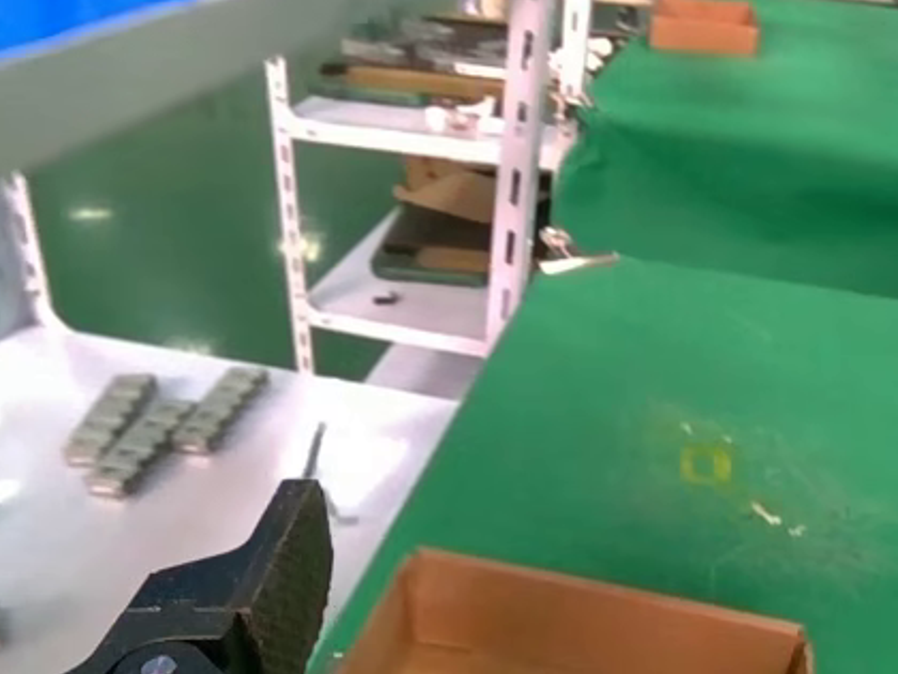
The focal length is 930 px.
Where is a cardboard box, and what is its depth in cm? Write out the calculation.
Location: (698, 26)
Endpoints: (653, 22), (758, 28)
Size in the image = sqrt((758 - 653)**2 + (28 - 22)**2) = 105 px
Actual size ~ 17.4 cm
Distance = focal length * actual size / size in the image = 930 * 17.4 / 105 = 154.1 cm
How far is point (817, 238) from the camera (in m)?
1.28
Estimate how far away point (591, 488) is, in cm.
54.9
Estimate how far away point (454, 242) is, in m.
1.85
